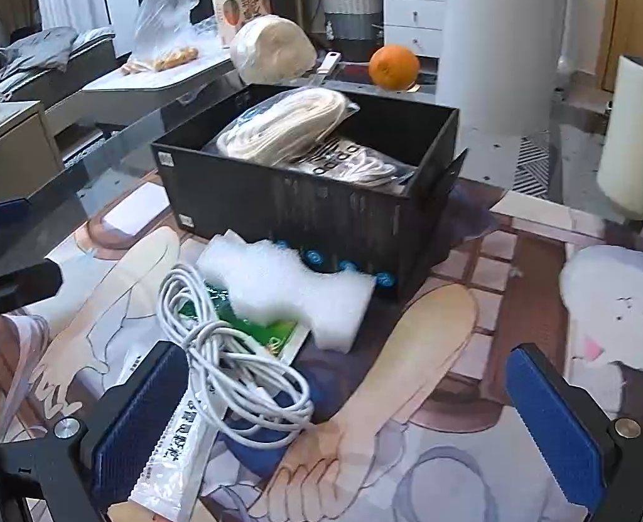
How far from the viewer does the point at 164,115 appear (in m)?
0.49

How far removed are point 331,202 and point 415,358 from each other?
9.0 centimetres

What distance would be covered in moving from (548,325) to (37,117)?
864 mm

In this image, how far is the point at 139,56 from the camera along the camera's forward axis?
1.07 metres

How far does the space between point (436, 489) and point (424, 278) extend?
0.412 ft

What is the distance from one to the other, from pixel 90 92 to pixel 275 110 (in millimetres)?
1259

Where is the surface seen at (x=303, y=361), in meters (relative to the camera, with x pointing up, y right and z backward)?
(-0.052, -0.010, -0.194)

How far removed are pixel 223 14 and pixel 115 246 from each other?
112.8 centimetres

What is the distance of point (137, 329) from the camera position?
0.709 ft

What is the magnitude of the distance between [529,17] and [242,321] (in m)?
0.37

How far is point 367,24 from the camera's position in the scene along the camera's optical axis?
5.974 feet

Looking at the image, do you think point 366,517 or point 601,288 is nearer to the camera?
point 366,517

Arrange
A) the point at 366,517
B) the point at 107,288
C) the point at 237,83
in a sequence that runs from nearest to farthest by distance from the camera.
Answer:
the point at 366,517 → the point at 107,288 → the point at 237,83

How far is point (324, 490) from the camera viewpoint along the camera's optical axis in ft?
0.48

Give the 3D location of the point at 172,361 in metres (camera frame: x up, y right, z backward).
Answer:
(-0.028, -0.041, -0.099)

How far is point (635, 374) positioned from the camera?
15.7 centimetres

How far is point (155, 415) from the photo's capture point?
86 mm

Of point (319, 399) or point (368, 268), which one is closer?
point (319, 399)

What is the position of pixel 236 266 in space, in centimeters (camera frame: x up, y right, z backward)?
(-0.3, -4.4, -19.8)

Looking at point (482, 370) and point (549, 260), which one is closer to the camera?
point (482, 370)

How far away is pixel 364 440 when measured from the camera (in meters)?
0.16

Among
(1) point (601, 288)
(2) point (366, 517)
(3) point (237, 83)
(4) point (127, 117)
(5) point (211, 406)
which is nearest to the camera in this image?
(2) point (366, 517)

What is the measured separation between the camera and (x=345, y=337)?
0.18 m
